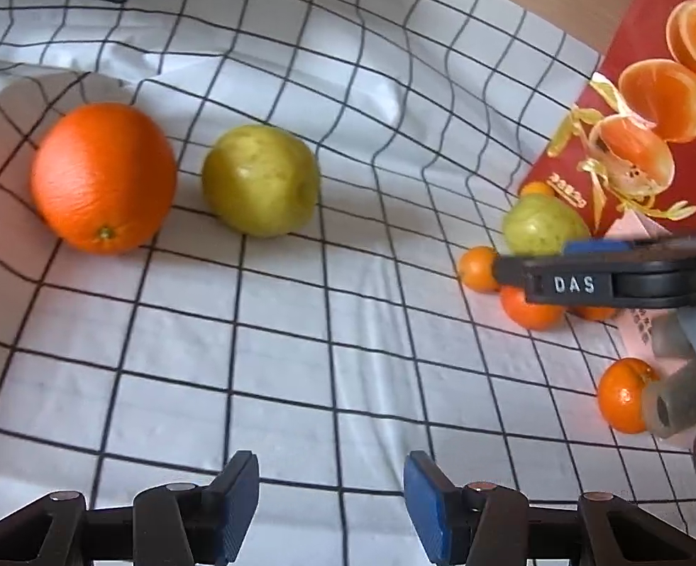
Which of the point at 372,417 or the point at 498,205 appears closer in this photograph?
the point at 372,417

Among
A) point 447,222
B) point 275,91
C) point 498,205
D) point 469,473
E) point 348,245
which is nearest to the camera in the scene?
point 469,473

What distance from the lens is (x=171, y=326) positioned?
0.228 m

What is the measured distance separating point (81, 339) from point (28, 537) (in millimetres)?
147

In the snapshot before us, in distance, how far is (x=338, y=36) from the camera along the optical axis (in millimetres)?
376

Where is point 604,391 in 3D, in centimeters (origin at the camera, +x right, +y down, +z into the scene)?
(15.8, 6.3, 29.5)

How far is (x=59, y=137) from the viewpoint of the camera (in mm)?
205

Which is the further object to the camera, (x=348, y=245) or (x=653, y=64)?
(x=653, y=64)

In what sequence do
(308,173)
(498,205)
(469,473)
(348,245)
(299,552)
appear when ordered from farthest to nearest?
(498,205), (348,245), (308,173), (469,473), (299,552)

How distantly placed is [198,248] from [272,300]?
0.161 feet

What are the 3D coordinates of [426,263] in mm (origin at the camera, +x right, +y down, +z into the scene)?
(50, -13, 342)

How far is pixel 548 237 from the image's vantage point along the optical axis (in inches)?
14.24

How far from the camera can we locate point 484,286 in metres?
0.331

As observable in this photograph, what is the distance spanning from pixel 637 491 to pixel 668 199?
28.2 cm

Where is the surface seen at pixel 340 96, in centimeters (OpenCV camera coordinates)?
(-0.5, -14.0, 38.4)

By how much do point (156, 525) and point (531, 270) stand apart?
188 millimetres

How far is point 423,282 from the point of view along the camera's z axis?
0.326 m

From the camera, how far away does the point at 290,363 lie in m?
0.240

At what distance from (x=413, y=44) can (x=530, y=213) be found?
0.595 feet

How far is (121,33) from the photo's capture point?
1.103 feet

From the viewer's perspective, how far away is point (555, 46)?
440 mm

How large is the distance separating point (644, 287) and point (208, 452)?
180 millimetres
